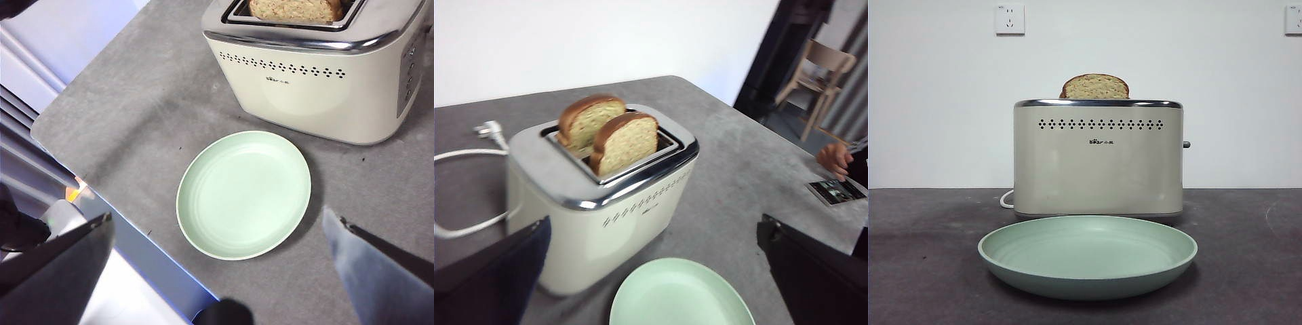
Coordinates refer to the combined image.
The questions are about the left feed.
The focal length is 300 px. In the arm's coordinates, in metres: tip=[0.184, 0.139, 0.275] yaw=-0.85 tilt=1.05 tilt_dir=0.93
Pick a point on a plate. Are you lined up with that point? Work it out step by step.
Plate: pixel (244, 193)
Spot straight below the gripper: (303, 323)
Offset right in the picture ≈ -0.056 m
Offset up in the picture ≈ 0.170 m
Picture right, in the arm's axes = (cos(yaw), sin(yaw)) = (cos(-0.85), sin(-0.85)) = (0.660, -0.751)
Picture up, in the arm's axes = (-sin(yaw), cos(yaw)) = (0.751, 0.660)
Move = offset right × picture right + offset up × picture up = -0.056 × (0.660, -0.751) + 0.170 × (0.751, 0.660) = (0.091, 0.154) m
New position = tip + move = (0.184, 0.139) + (0.091, 0.154) = (0.275, 0.293) m
Length of the move = √(0.091² + 0.154²) = 0.179 m
Lined up (within 0.02 m)? 0.179 ≥ 0.02, so no
